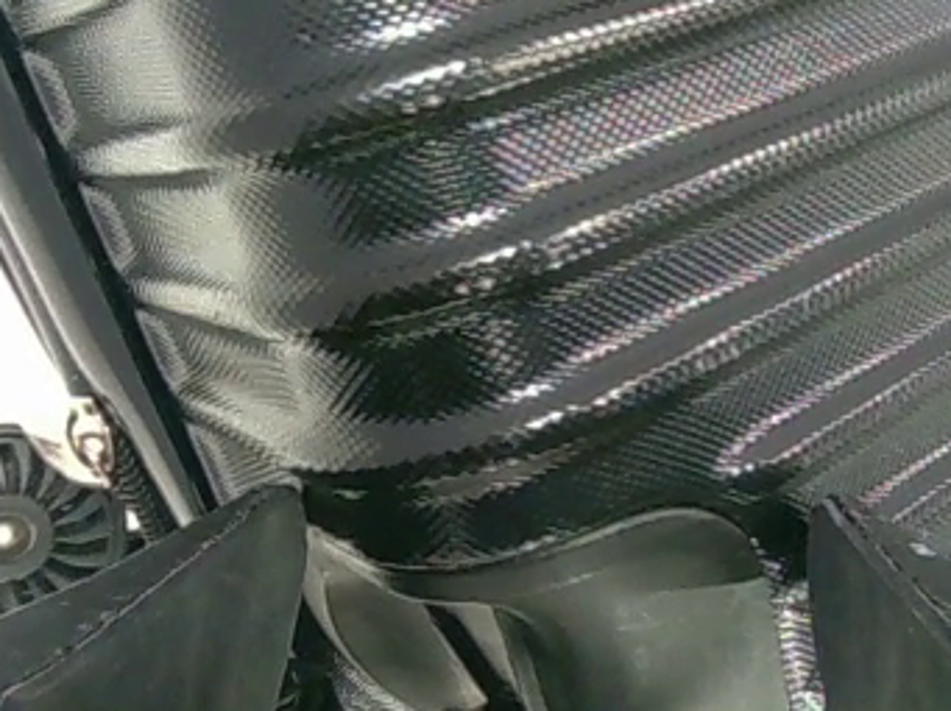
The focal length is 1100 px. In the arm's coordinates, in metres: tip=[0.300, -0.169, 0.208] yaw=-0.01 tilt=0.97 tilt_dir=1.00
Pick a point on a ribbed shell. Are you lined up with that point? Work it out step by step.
Ribbed shell: at (687, 121)
Where the gripper would land if lowered straight down: (563, 509)
Error right in the image ≈ 0.003 m
Error up in the image ≈ 0.050 m
Image right, in the arm's axes = (cos(yaw), sin(yaw)) = (cos(-0.01), sin(-0.01)) = (1.000, -0.010)
Image up, in the arm's axes = (-sin(yaw), cos(yaw)) = (0.010, 1.000)
Move = error right × image right + error up × image up = 0.003 × (1.000, -0.010) + 0.050 × (0.010, 1.000) = (0.004, 0.050) m
New position = tip + move = (0.300, -0.169) + (0.004, 0.050) = (0.304, -0.119) m
Distance to move = √(0.004² + 0.050²) = 0.050 m
Lined up (within 0.02 m)? 0.050 ≥ 0.02, so no
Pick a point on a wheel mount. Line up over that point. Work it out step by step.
Wheel mount: at (670, 704)
Where the gripper would land if lowered straight down: (563, 509)
Error right in the image ≈ 0.010 m
Error up in the image ≈ -0.027 m
Image right, in the arm's axes = (cos(yaw), sin(yaw)) = (cos(-0.01), sin(-0.01)) = (1.000, -0.010)
Image up, in the arm's axes = (-sin(yaw), cos(yaw)) = (0.010, 1.000)
Move = error right × image right + error up × image up = 0.010 × (1.000, -0.010) + (-0.027) × (0.010, 1.000) = (0.010, -0.027) m
New position = tip + move = (0.300, -0.169) + (0.010, -0.027) = (0.310, -0.196) m
Distance to move = √(0.010² + (-0.027)²) = 0.029 m
Lined up before moving (within 0.02 m)? 0.029 ≥ 0.02, so no
